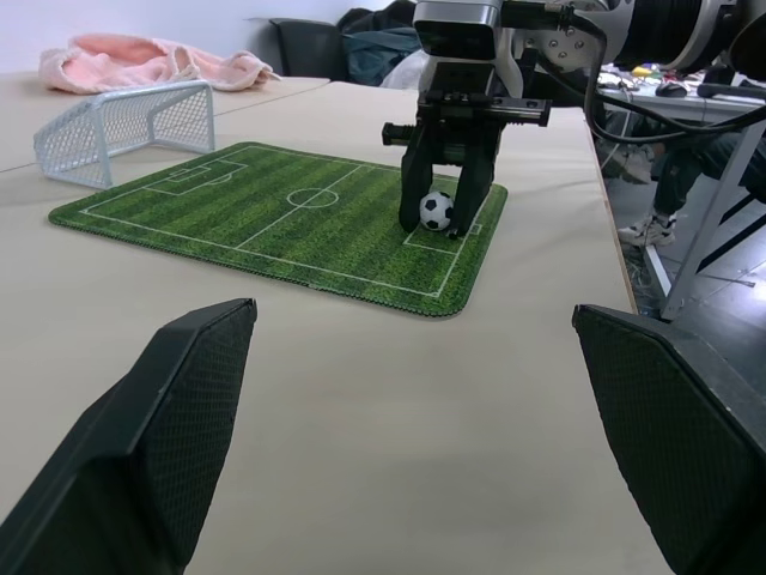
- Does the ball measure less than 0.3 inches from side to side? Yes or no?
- no
